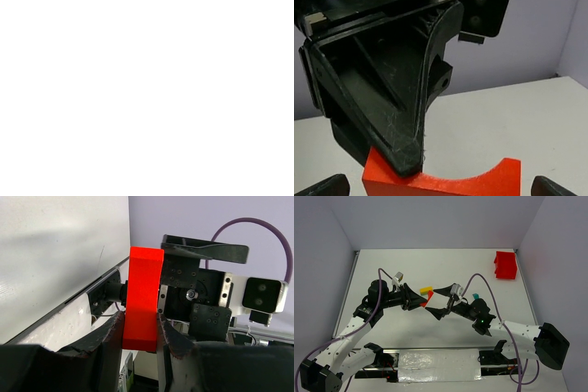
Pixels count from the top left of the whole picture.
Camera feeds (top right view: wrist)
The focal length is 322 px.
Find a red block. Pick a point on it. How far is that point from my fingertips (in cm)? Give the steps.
Where the fingertips would meet: pixel (438, 183), depth ≈ 14.9 cm
Red block: pixel (452, 189), depth ≈ 15.2 cm
Forward = object depth - fingertip depth = 15.2 - 14.9 = 0.3 cm
Right of the fingertips ≈ 0.6 cm
Down from the fingertips ≈ 0.4 cm
Distance = sqrt(forward^2 + right^2 + down^2) = sqrt(0.3^2 + 0.6^2 + 0.4^2) = 0.8 cm
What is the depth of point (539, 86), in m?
0.804
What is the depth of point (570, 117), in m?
0.696
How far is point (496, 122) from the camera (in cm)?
67.2
